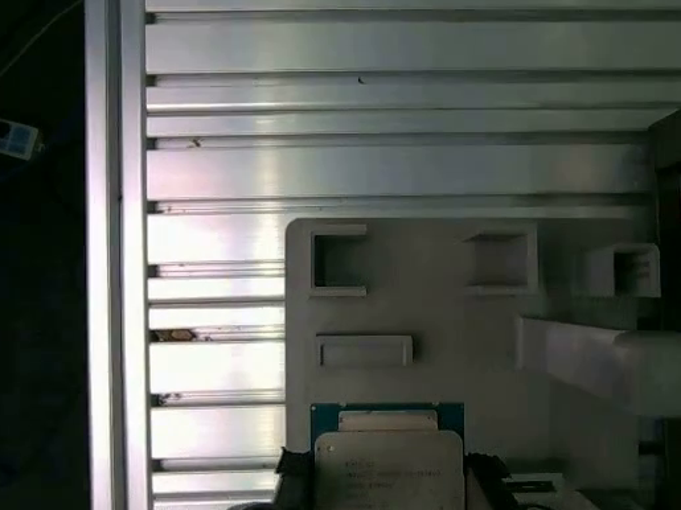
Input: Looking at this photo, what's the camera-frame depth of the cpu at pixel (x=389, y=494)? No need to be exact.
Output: The cpu at pixel (x=389, y=494) sits about 0.15 meters away.
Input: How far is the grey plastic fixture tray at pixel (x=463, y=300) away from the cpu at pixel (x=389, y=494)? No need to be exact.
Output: Roughly 0.19 meters in a straight line.
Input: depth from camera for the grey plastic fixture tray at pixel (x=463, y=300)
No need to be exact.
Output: The grey plastic fixture tray at pixel (x=463, y=300) sits about 0.32 meters away.
